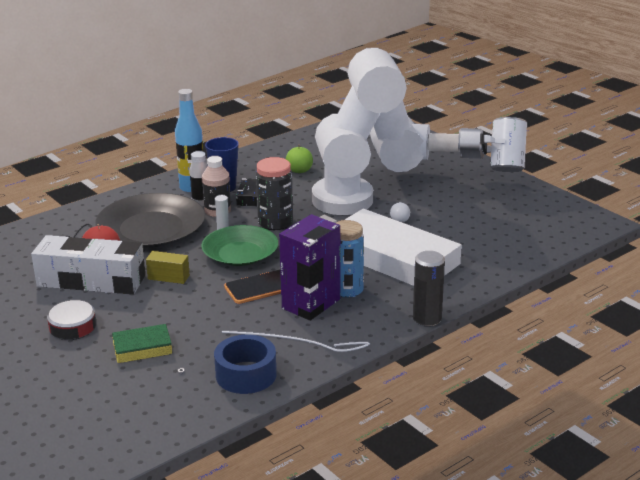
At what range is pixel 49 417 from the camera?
1725 mm

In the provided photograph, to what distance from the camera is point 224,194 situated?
2.291 meters

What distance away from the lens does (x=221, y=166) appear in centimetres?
227.9

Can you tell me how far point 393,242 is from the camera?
6.931 feet

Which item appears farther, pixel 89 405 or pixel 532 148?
pixel 532 148

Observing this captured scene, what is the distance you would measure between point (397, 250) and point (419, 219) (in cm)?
22.3

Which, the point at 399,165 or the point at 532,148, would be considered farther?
the point at 532,148

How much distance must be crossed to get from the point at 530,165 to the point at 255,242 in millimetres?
2566

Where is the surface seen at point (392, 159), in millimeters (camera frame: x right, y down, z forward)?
(160, -178, 2362)

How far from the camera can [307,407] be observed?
3135 millimetres

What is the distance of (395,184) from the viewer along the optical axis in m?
2.435

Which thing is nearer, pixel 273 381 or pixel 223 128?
pixel 273 381

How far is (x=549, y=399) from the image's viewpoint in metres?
3.155

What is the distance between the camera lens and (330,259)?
1947 mm

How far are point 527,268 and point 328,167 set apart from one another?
0.467 m

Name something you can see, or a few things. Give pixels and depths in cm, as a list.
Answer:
- bottle (187, 138): 234.7 cm
- box (89, 264): 202.3 cm

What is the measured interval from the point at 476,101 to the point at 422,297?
3382mm

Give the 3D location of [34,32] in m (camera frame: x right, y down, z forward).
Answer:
(-1.189, -0.864, 4.446)
